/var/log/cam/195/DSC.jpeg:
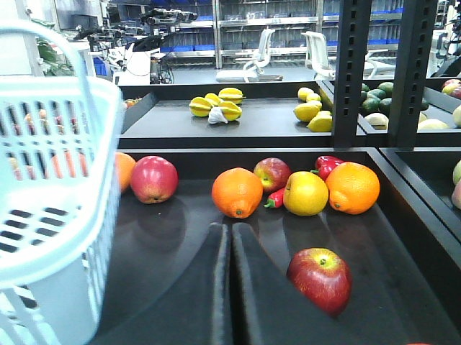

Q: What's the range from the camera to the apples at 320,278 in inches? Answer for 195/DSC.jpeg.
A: 16.2 inches
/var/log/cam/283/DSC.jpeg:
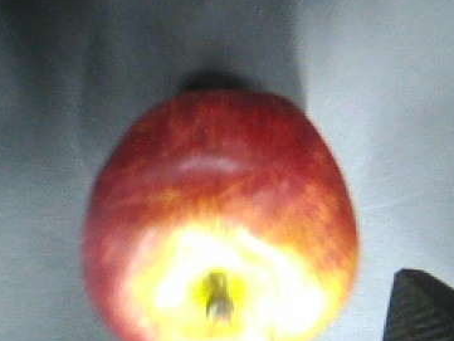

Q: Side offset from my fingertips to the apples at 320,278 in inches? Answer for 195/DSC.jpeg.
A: 4.0 inches right
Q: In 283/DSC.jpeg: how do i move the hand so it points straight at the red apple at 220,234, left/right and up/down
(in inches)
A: 0.4 inches right, 0.1 inches up
